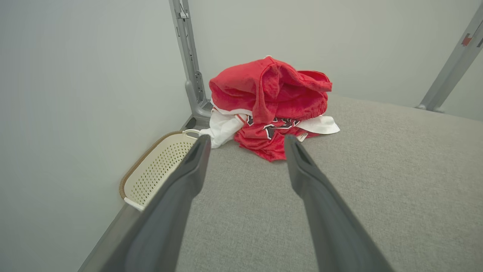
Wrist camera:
Turning the picture 90 degrees anticlockwise into portrait, which half would hold the cream perforated basket @ (146,176), the top or bottom?

bottom

Turning the photo upside down by spinning it 180 degrees, on which side would the cream perforated basket @ (146,176) appear, right or left?

right

